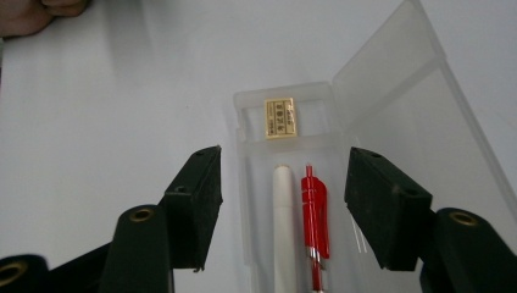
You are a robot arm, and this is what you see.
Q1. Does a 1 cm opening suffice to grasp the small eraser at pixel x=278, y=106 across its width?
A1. No

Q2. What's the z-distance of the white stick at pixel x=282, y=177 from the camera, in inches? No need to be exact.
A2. About 7 in

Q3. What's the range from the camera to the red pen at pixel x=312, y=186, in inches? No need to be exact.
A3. About 7 in

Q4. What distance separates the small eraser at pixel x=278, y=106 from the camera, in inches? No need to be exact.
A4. About 8 in

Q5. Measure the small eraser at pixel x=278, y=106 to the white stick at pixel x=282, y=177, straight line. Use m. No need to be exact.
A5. About 0.05 m

